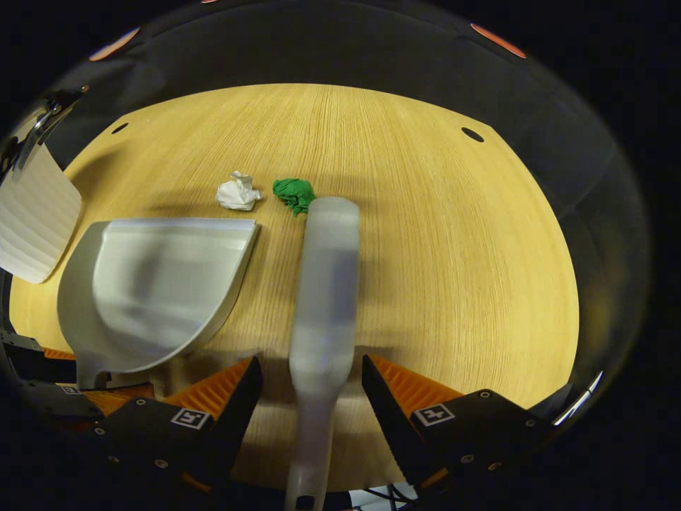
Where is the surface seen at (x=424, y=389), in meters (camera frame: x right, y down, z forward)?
(0.047, 0.074, 0.095)

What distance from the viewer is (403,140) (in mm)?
282

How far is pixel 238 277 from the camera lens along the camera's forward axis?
0.499ft

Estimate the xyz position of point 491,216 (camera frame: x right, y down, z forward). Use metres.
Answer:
(0.187, -0.059, 0.241)

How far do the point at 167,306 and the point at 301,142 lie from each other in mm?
244

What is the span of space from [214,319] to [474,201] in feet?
0.974

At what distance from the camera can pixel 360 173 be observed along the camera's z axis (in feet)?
0.766

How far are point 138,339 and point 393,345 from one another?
0.647 feet

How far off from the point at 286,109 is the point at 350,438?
45.0cm

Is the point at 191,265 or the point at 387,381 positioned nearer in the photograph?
the point at 387,381

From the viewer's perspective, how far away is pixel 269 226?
0.188 metres

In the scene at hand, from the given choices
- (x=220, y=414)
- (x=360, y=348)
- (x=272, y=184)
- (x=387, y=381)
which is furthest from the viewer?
(x=272, y=184)

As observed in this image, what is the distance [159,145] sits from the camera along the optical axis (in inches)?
9.06

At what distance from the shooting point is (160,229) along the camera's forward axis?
6.17 inches

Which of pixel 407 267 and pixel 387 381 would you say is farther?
pixel 407 267

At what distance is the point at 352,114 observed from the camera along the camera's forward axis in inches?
11.85

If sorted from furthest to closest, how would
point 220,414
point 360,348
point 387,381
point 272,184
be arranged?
point 272,184, point 360,348, point 387,381, point 220,414

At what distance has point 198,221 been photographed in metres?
0.164

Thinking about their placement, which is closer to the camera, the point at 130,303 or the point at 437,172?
the point at 130,303

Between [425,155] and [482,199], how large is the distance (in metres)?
0.097

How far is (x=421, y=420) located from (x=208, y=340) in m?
0.142

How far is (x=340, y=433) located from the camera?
0.121 metres

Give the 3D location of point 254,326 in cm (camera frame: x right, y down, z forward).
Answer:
(-5.9, 5.6, 14.9)
